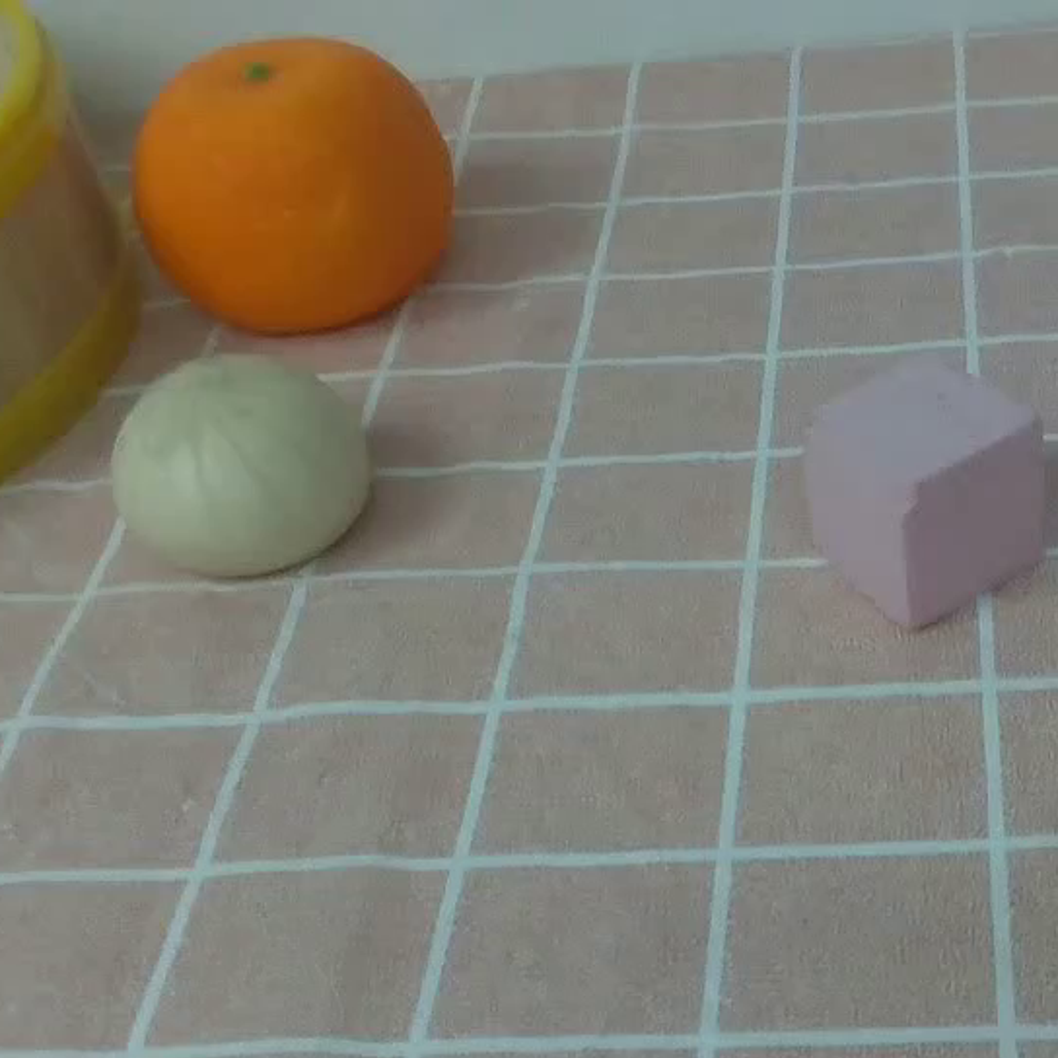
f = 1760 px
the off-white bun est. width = 5.3 cm
